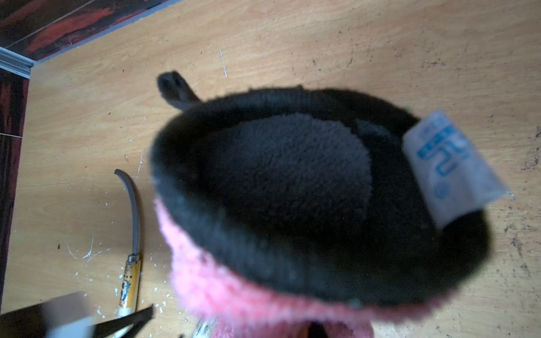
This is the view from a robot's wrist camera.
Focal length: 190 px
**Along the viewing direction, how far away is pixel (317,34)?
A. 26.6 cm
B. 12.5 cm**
A

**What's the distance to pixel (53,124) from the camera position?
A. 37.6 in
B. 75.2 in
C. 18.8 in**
C

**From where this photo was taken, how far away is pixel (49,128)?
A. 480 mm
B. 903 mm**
A

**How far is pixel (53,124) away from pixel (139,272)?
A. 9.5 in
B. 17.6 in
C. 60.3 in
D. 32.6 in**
B

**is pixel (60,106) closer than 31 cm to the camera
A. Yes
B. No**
B

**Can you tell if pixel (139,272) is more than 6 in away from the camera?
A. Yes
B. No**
A

